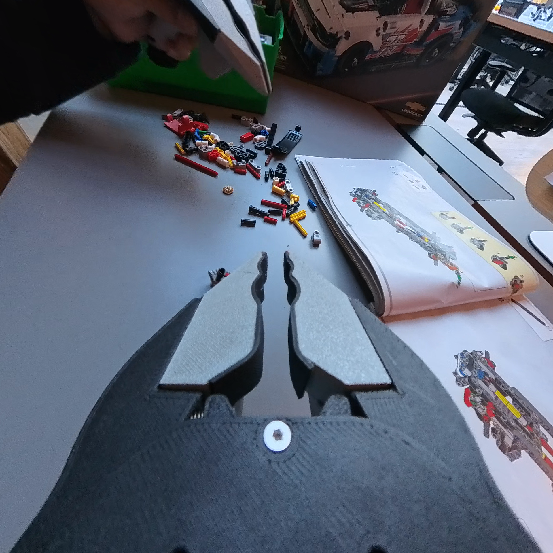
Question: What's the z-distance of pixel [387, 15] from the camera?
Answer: Approx. 0.432 meters

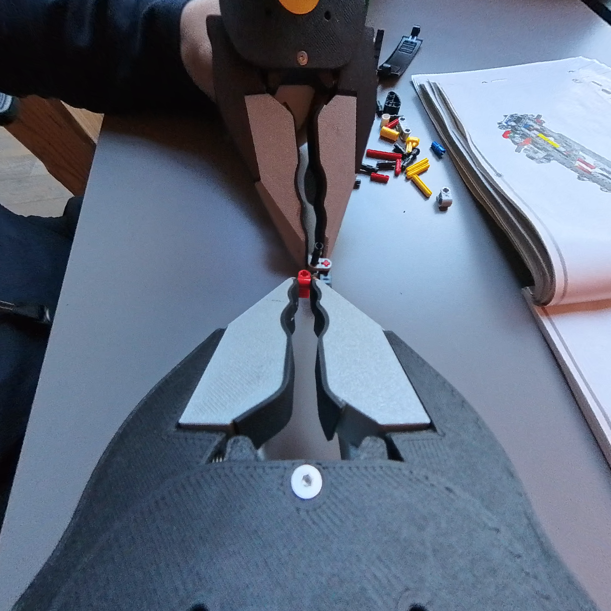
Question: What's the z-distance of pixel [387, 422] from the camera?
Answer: Approx. 0.064 meters

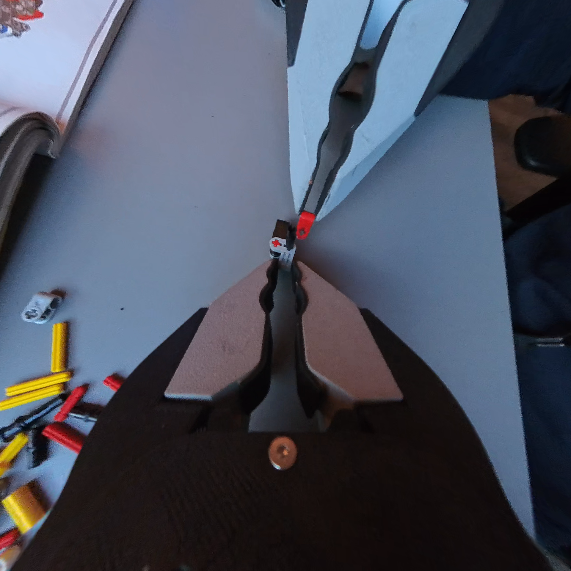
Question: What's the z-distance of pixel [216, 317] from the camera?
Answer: Approx. 0.091 meters

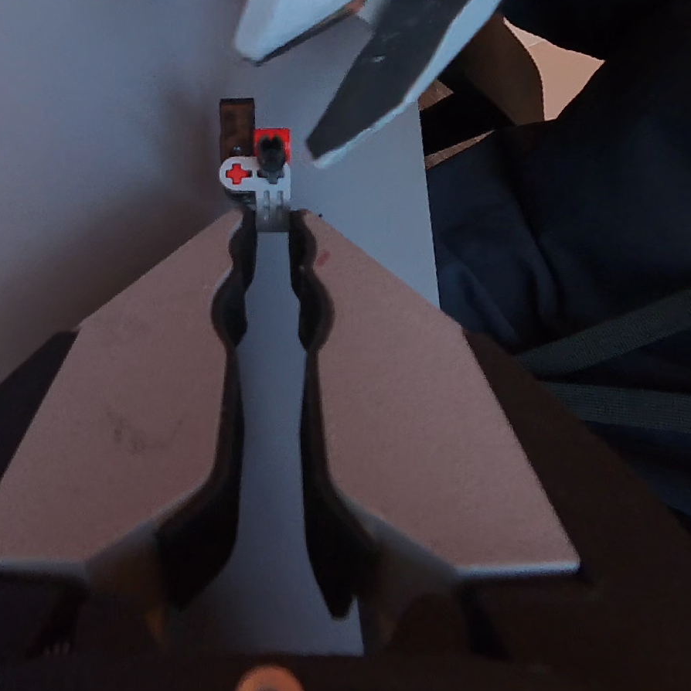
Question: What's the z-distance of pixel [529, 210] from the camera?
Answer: Approx. 0.348 meters

